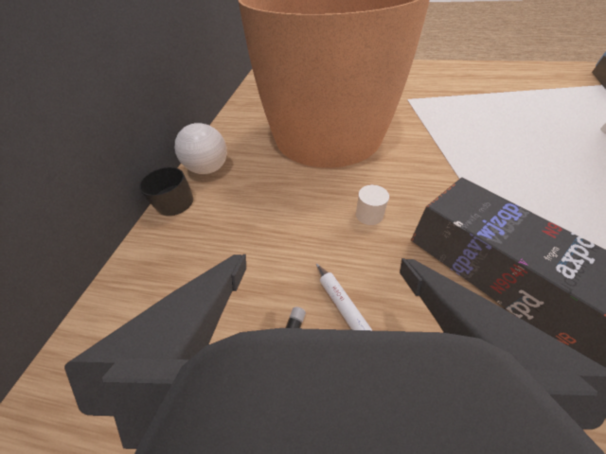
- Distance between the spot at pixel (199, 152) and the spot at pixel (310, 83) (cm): 12
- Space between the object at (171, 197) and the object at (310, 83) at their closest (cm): 10
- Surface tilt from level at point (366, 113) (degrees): 84
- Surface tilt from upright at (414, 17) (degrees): 1
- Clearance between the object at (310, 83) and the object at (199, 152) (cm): 5
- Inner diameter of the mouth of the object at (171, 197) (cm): 4
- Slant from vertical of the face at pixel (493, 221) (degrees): 90
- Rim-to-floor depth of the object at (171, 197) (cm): 2
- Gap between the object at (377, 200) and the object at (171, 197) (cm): 16
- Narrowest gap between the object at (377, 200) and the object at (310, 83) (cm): 5
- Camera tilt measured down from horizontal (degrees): 51
